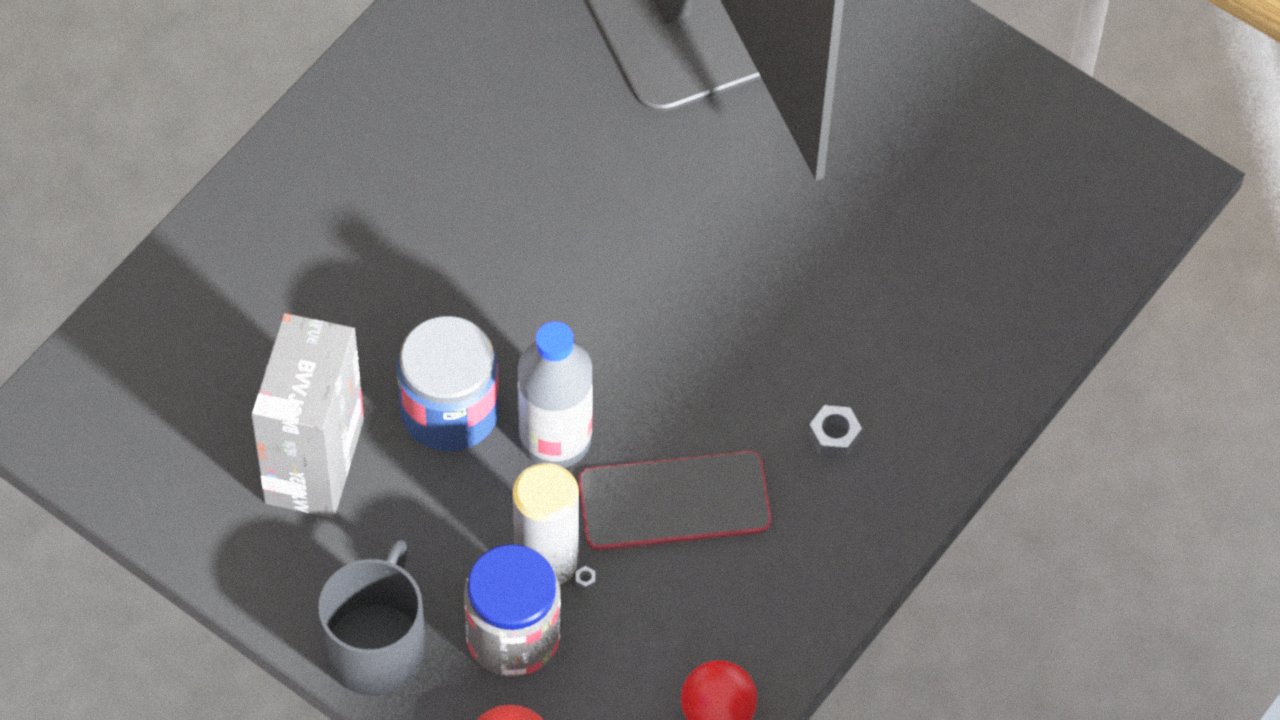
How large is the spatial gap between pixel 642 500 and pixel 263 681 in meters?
0.980

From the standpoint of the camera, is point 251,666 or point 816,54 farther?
point 251,666

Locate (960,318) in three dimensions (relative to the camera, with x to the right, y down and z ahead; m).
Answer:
(0.281, -0.036, 3.403)

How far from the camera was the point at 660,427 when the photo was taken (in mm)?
3346

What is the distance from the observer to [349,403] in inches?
128.10

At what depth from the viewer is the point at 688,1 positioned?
3.517 m

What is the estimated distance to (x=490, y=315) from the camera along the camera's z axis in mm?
3396

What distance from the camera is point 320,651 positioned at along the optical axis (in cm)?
324.0

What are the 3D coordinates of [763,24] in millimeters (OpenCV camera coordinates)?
(106, -287, 3324)

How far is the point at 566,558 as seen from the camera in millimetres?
3232

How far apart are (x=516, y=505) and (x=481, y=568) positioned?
5.9cm

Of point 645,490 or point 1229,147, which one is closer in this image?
point 645,490

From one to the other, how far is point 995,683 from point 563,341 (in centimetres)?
114.9

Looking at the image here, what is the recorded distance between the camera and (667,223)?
3444mm

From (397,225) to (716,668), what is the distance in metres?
0.533

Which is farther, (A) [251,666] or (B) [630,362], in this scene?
(A) [251,666]

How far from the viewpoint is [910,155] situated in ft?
11.424
